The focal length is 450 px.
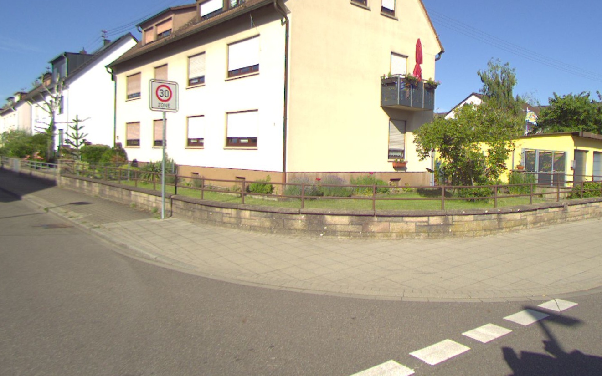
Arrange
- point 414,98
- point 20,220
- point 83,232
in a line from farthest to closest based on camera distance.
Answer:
1. point 414,98
2. point 20,220
3. point 83,232

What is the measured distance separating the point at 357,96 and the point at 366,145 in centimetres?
194

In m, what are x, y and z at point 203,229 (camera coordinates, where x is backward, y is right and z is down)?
(-9.15, -1.87, 0.77)

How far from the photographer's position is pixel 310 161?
1632 centimetres

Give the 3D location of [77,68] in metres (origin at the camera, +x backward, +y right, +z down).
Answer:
(-38.68, -18.10, -9.41)

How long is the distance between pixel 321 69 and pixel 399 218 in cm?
950

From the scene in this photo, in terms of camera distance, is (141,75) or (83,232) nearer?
(83,232)

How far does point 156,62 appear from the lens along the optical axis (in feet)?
81.1

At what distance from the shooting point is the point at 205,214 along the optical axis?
9841 mm

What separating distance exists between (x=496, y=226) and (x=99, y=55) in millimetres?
38992

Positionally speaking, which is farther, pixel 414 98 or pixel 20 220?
pixel 414 98

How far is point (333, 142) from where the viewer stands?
17016 mm

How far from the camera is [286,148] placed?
1572 cm

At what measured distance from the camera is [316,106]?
16338 mm

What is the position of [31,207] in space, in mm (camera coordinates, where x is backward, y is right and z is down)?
(-13690, -7538, 494)

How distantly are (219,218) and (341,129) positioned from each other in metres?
8.74

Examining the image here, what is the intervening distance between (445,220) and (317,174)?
28.4ft

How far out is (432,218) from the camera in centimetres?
827

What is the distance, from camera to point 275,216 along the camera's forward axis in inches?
343

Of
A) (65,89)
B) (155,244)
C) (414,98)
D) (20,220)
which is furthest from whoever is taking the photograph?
(65,89)

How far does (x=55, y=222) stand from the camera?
434 inches

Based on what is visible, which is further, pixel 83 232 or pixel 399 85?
pixel 399 85

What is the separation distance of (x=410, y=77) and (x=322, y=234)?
11.3 m
